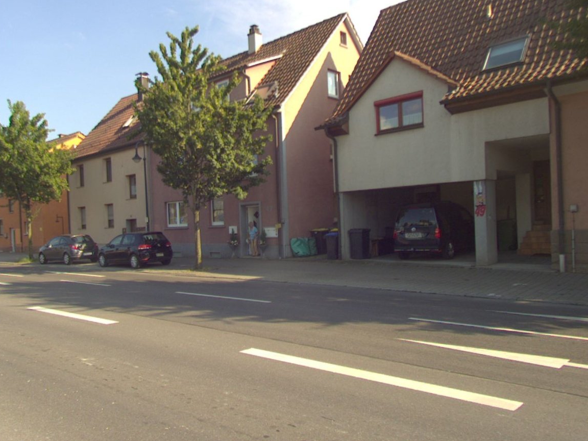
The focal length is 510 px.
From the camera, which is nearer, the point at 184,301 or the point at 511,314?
the point at 511,314

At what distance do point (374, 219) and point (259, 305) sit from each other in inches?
436

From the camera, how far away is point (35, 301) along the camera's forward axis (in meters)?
10.9

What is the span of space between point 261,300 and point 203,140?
348 inches

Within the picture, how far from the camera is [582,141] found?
549 inches

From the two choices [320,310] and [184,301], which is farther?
[184,301]

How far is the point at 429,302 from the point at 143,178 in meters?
19.3

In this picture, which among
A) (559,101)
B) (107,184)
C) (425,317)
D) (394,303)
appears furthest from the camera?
(107,184)

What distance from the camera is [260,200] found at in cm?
2118

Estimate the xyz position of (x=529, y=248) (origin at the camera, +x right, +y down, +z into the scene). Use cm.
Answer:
(721, 87, 1703)

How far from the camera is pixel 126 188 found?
2752 centimetres

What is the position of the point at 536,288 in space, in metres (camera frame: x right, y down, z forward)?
(5.23, 1.45, 12.00)

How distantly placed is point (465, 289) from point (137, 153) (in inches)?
765

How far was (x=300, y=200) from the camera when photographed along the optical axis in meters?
21.2

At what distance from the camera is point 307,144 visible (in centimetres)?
2172

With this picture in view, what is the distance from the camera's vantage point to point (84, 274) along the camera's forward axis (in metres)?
19.1

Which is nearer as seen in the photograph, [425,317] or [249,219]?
[425,317]

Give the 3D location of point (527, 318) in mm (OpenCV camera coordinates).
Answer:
(3646, 1512, 8650)

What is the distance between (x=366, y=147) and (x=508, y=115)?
4491 mm

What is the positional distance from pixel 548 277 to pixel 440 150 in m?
4.72

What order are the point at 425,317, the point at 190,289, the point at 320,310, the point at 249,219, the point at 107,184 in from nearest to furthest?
1. the point at 425,317
2. the point at 320,310
3. the point at 190,289
4. the point at 249,219
5. the point at 107,184

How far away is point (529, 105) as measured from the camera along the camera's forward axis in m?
14.6

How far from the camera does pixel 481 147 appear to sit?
1545 centimetres
